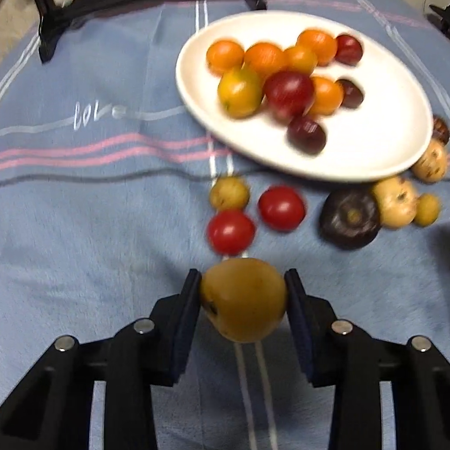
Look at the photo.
**Suppose both were swapped for identical balls at the same spots. Which ball would appear larger, the red fruit at (289, 90) or the yellow fruit at (242, 293)?**
the yellow fruit

**With y pointing up, when moving the mouse from the red fruit at (289, 90) to the yellow fruit at (242, 293), is the vertical offset negative or positive?**
negative

**Applying a synthetic depth-of-field filter focused right near the lens, which would lose less detail, the yellow fruit at (242, 293) or the red fruit at (289, 90)?**
the yellow fruit

**Suppose the planner flips the frame vertically. Which side, right or left, holds the white plate at (377, 140)?**
right

